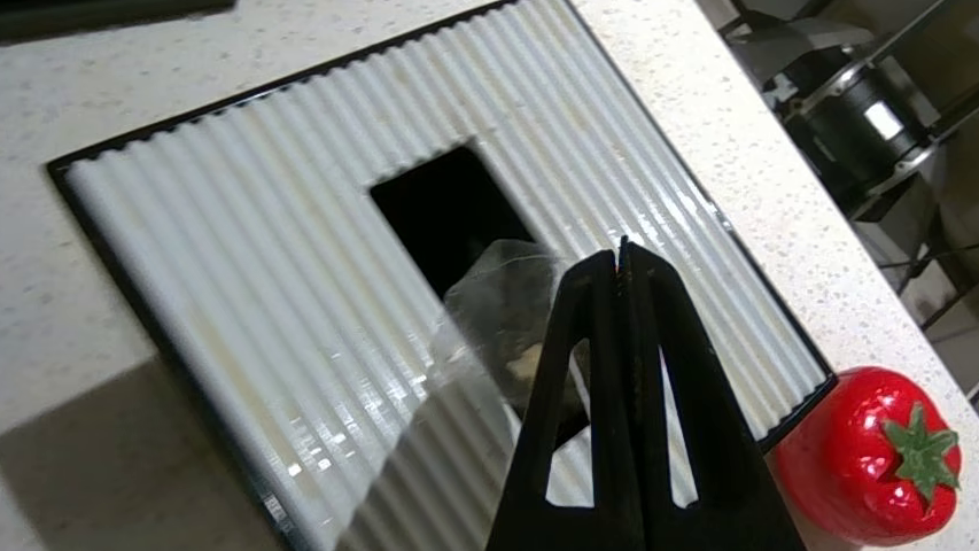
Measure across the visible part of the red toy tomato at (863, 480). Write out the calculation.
Physical size ≈ 7.3 cm
Edge pixels: (820, 529), (933, 403)
Apparent size = √((933 - 820)² + (529 - 403)²) = 169 px
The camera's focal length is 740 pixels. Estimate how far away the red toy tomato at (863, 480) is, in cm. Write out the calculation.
Distance = focal length · physical size / apparent size = 740 · 7.3 / 169 = 32.0 cm
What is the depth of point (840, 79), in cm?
101.2
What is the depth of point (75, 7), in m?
0.28
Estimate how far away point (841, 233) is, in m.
0.42
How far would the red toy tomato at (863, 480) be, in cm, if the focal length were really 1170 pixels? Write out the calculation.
Distance = focal length · physical size / apparent size = 1170 · 7.3 / 169 = 50.5 cm
